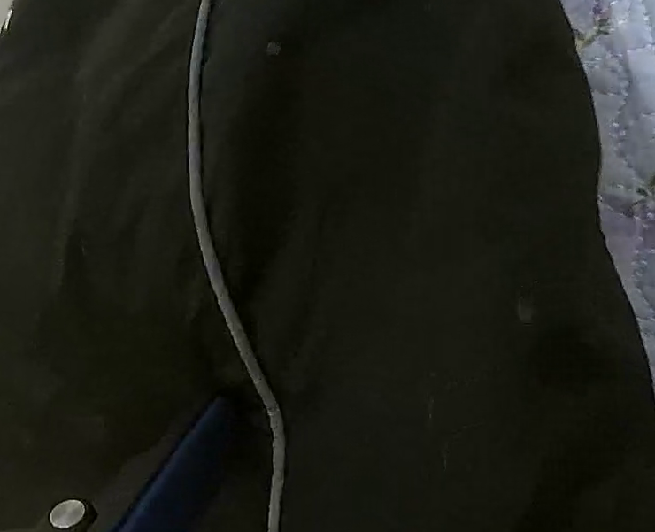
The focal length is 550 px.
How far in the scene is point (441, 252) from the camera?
10.8 cm

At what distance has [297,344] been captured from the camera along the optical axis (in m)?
0.122

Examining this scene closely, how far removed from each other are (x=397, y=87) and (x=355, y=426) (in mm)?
75

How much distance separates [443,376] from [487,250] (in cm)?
2.7

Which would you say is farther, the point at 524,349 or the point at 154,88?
the point at 154,88

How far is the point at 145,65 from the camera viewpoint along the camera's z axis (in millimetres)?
159

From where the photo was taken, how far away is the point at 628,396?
0.091 m

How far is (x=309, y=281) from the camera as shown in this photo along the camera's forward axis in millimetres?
122

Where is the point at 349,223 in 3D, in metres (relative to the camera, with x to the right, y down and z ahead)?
(0.005, -0.009, 0.118)

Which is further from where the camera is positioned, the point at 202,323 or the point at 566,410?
the point at 202,323

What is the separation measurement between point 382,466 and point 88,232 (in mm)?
111

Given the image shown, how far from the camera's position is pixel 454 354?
104 millimetres

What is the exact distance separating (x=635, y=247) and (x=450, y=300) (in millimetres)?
43

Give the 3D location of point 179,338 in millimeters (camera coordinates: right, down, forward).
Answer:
(-40, 19, 140)

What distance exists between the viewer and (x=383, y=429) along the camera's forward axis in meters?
0.109

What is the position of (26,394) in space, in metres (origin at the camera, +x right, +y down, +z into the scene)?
(-0.101, 0.041, 0.156)

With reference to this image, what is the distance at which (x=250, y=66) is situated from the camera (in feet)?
0.416

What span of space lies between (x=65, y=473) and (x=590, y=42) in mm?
191

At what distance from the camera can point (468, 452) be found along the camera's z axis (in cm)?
10.0

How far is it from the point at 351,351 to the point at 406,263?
0.022m

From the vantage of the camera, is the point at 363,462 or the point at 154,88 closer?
the point at 363,462
